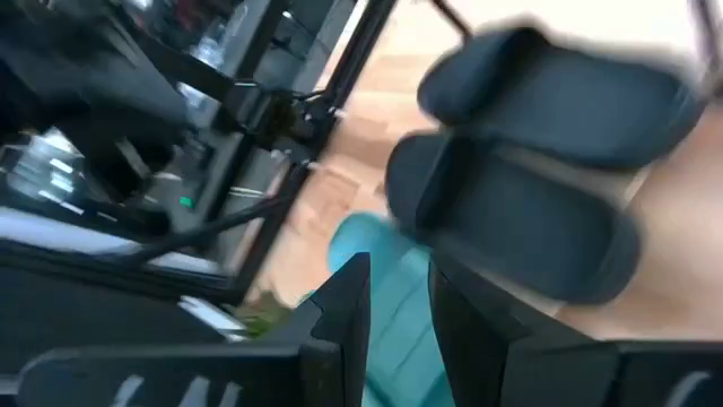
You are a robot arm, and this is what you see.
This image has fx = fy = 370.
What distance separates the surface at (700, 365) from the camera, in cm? 3.5 centimeters
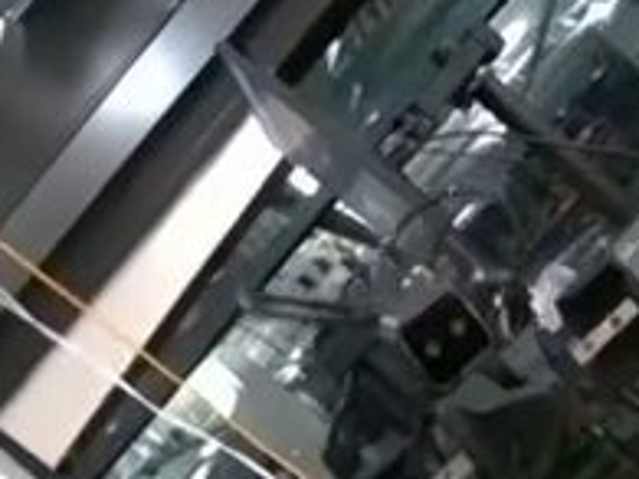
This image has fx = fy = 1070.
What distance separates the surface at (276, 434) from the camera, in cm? 373.4 centimeters
